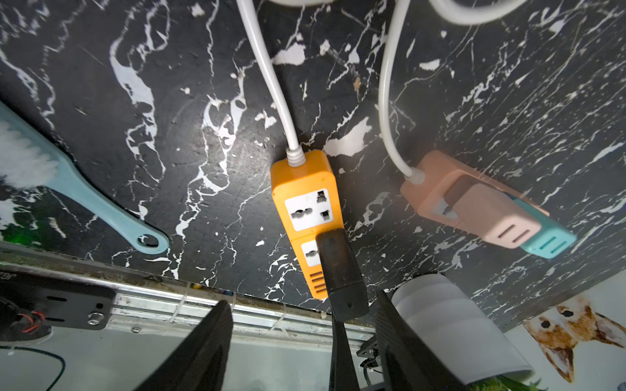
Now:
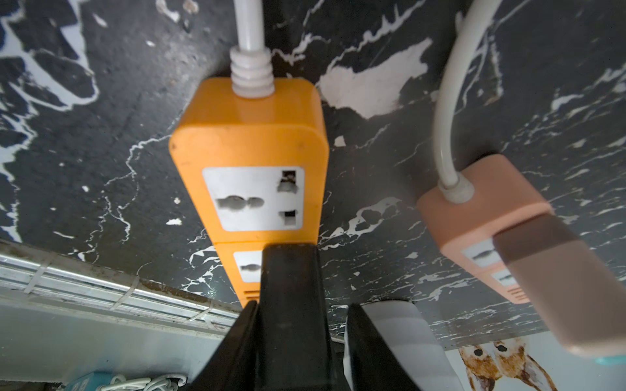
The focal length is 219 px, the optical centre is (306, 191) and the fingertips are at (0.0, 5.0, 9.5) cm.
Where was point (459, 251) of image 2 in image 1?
[430, 211]
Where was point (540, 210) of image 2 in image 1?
[459, 174]
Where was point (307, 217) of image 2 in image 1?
[334, 213]
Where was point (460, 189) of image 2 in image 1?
[415, 175]
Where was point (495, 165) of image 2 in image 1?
[432, 156]
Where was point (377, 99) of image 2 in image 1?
[353, 146]
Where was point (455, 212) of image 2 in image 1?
[417, 189]
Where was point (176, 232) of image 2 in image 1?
[261, 250]
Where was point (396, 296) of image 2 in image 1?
[424, 270]
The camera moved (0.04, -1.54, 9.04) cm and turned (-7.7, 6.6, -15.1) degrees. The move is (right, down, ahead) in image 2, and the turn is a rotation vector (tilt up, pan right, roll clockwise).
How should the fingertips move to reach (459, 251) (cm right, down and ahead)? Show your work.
In image 1: (430, 211)
Lens distortion: small
Without the rotation = (430, 211) rotated by (7.7, -6.6, 15.1) degrees = (393, 208)
Parallax in x = 393 − 459 = -66 px
Pixels from centre = 393 − 306 = 87 px
Depth = (focal length × move right − pixels from centre × move ahead) / parallax = (219 × 0.04 − 87 × 9.04) / (-66) = (8.76 − 786.48) / (-66) = -777.72 / (-66) = 11.8 cm
Right of the camera ≈ 8.3 cm
Down from the camera ≈ 3.0 cm
From the fingertips = (right, down, depth) − fingertips = (8.3, 3.0, 11.8) − (0.0, 5.0, 9.5) = (8.3, -2.0, 2.3) cm
Would closing now pinch that exact spot? no
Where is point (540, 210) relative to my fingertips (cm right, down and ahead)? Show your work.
In image 1: (459, 174)
Lens distortion: small
Without the rotation = (459, 174) rotated by (7.7, -6.6, 15.1) degrees = (428, 182)
Parallax in x = 428 − 540 = -112 px
Pixels from centre = 428 − 306 = 122 px
Depth = (focal length × move right − pixels from centre × move ahead) / parallax = (219 × 0.04 − 122 × 9.04) / (-112) = (8.76 − 1102.88) / (-112) = -1094.12 / (-112) = 9.8 cm
Right of the camera = (x − centre x) × depth / focal length = (540 − 306) × 9.8 / 219 = 10.5 cm
Down from the camera = (y − centre y) × depth / focal length = (210 − 191) × 9.8 / 219 = 0.9 cm
From the fingertips = (right, down, depth) − fingertips = (10.5, 0.9, 9.8) − (0.0, 5.0, 9.5) = (10.5, -4.1, 0.3) cm
Would closing now pinch that exact spot? no
